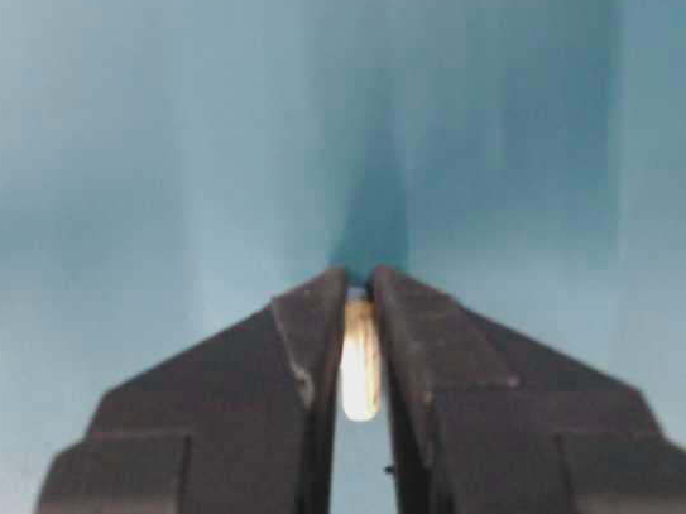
**Question:** Depth estimate for the rod seen at 358,378, please. (Unit: centimeters)
**Answer:** 16.3 cm

**Question:** Tell me the distance from the viewpoint to the point at 115,114. (Unit: centimeters)
**Answer:** 14.4 cm

**Question:** In the actual world, the rod seen at 358,378 is how far from the point at 436,249 (centimeters)?
**Answer:** 3.1 cm

**Question:** From this vantage point, how far off is the point at 436,249 (centimeters)?
**Answer:** 15.1 cm

**Question:** How far from the camera would you say the point at 91,263 is (centimeters)?
**Answer:** 15.2 cm

